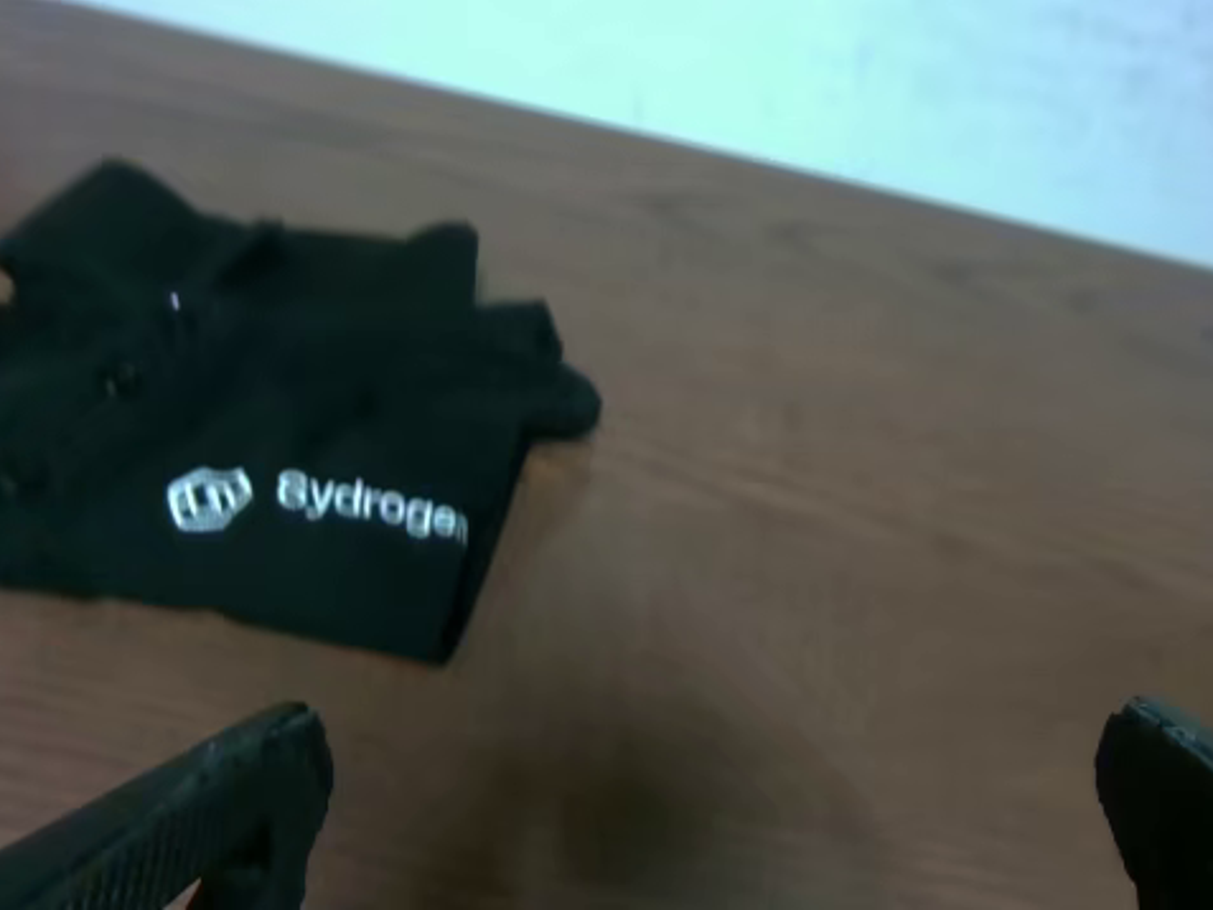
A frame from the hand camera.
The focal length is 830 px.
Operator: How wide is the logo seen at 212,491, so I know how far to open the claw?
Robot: 2.3 cm or so.
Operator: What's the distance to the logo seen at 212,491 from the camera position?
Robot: Its depth is about 25.2 cm.
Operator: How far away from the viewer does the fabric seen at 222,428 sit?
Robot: Maybe 27.1 cm.
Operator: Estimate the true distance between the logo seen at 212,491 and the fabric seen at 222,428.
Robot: About 2.9 cm apart.
